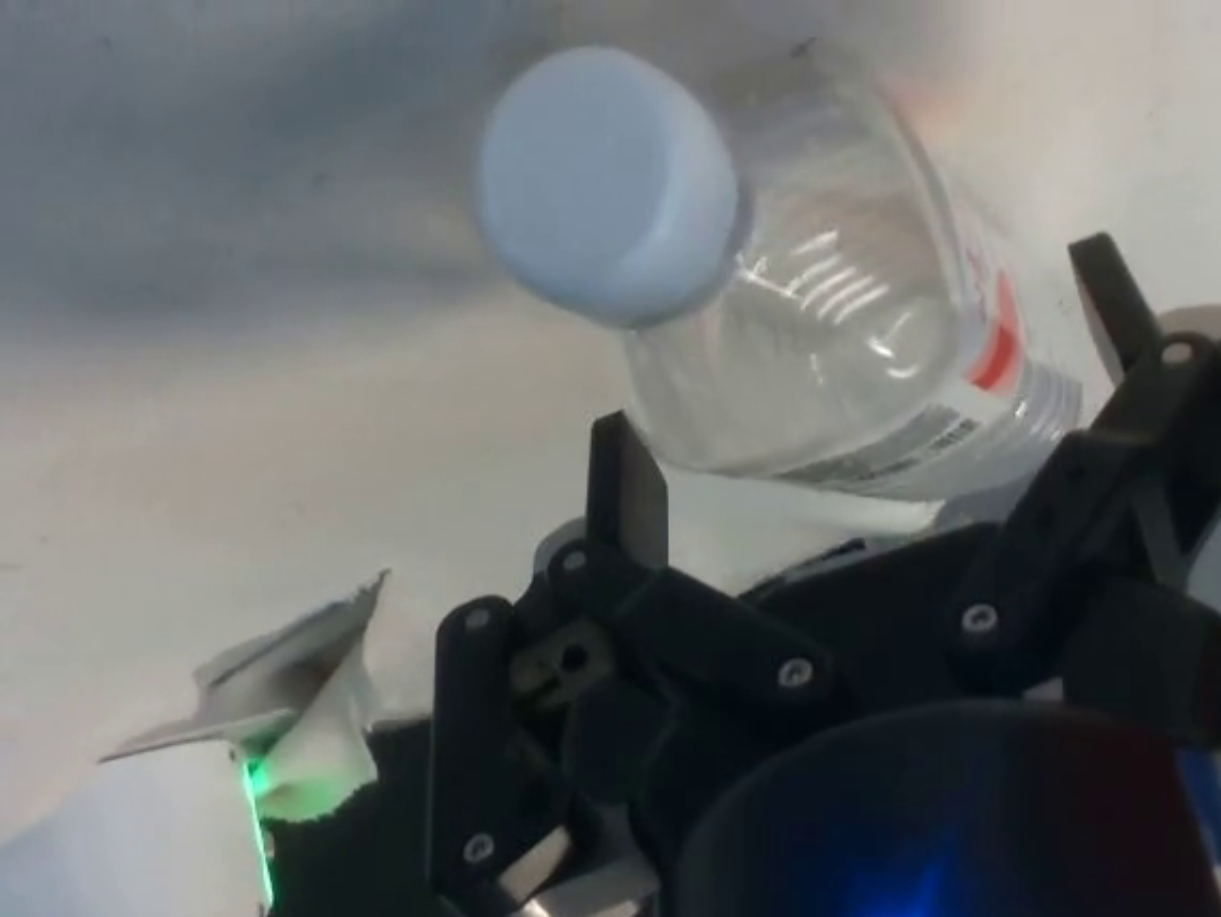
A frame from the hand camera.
the cap @ (607, 176) physical width (meters) = 0.034
the cap @ (607, 176)/the bottle @ (810, 301) farther from lens = bottle
